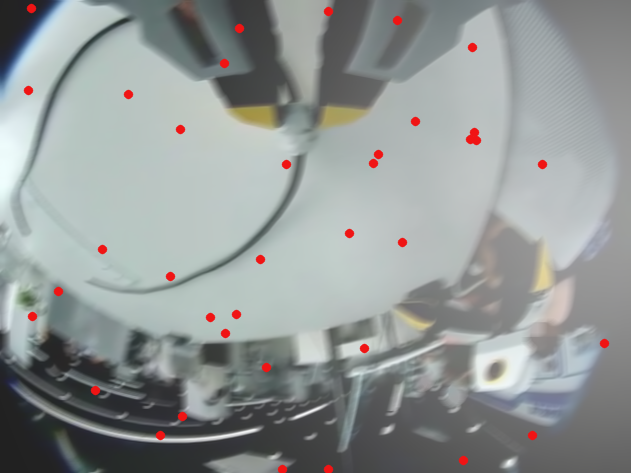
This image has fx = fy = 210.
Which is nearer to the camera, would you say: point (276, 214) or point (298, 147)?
Point (298, 147)
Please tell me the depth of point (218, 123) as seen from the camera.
120 millimetres
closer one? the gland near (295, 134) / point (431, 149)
The gland near (295, 134)
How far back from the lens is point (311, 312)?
422 millimetres
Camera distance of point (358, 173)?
166 millimetres
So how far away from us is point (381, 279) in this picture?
332 millimetres
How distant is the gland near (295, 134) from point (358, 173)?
75 millimetres
